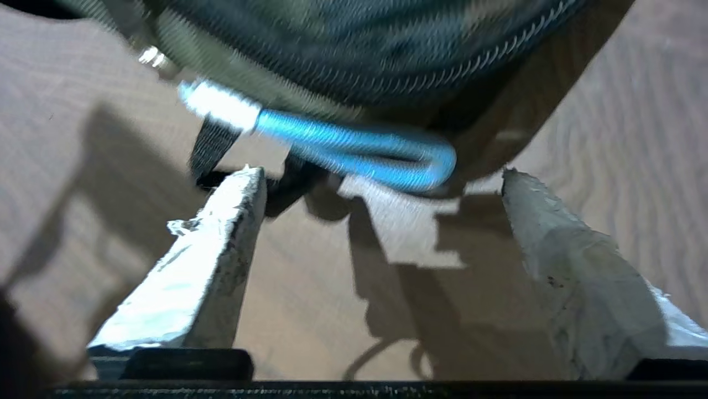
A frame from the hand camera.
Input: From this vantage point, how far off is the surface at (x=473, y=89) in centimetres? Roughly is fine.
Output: 21 cm.
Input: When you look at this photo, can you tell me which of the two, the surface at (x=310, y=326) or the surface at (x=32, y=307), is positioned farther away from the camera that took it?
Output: The surface at (x=32, y=307).
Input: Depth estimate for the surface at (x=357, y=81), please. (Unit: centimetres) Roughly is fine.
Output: 8 cm.
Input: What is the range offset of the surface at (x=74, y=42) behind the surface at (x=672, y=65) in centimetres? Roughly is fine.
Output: 9 cm.
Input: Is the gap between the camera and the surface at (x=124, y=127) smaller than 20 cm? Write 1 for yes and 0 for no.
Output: 0
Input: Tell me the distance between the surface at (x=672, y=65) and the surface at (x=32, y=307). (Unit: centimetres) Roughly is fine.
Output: 50 cm.
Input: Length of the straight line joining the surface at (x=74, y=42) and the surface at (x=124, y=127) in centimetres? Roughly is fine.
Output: 8 cm.
